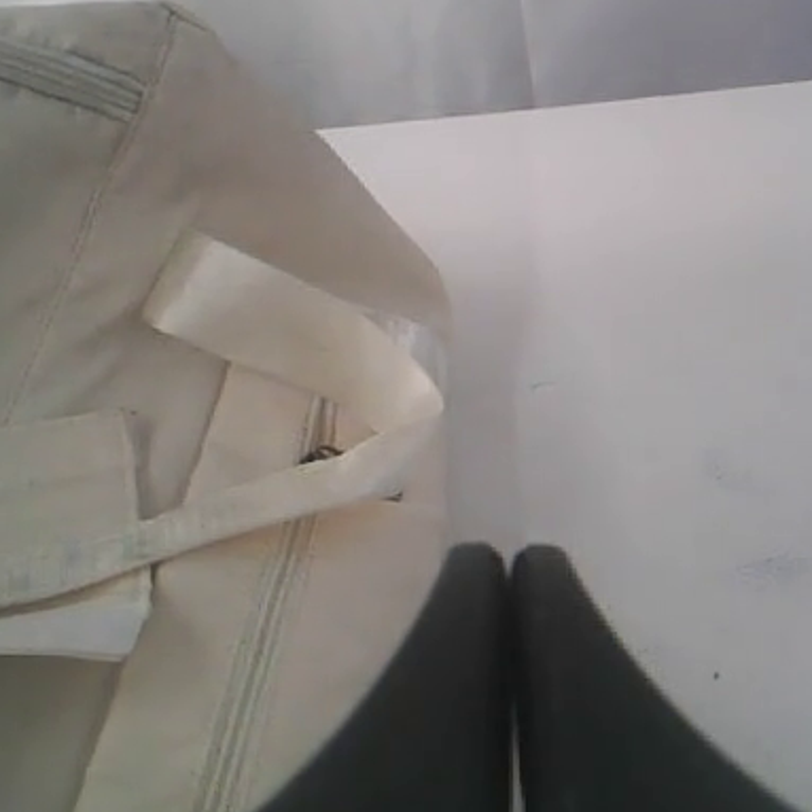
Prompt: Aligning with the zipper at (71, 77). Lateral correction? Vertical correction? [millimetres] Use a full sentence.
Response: Pointing the fingers straight at the zipper at (71, 77) calls for a shift of 143 mm left and 34 mm up.

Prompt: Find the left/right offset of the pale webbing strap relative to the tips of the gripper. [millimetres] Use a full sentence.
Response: Relative to the jaws, the side-to-side position of the pale webbing strap is 94 mm left.

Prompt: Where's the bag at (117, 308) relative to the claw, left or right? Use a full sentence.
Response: Measured against the claw, the bag lies left.

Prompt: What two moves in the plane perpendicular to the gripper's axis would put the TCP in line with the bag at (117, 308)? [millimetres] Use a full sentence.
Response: To line the gripper up with the bag at (117, 308) in its own frame, it should move 134 mm left and 46 mm down.

